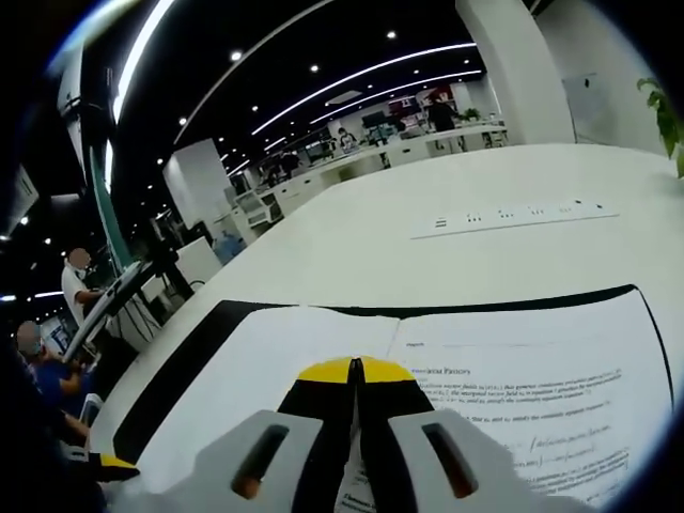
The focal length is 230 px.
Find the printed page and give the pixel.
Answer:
(534, 385)

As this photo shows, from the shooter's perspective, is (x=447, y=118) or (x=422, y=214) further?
(x=447, y=118)

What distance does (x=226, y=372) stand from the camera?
0.166 meters

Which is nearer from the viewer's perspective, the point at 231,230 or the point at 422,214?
the point at 422,214

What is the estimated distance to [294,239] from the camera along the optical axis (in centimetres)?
43.6

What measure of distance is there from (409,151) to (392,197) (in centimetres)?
172.3

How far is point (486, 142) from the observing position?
11.265 ft

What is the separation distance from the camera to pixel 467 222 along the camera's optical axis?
0.243m

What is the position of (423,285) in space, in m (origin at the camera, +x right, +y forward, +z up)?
(0.061, 0.182, -0.020)

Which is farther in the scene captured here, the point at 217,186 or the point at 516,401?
the point at 217,186

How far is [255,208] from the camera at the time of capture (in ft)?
9.522

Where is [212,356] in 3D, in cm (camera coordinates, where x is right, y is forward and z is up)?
(-15.1, 19.7, -10.3)

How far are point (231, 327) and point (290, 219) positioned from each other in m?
0.445

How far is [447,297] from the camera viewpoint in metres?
0.157

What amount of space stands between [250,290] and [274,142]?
593.1 cm

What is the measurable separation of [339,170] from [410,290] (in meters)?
2.771

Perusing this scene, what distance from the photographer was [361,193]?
1.870 ft

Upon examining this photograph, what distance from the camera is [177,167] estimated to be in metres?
3.080
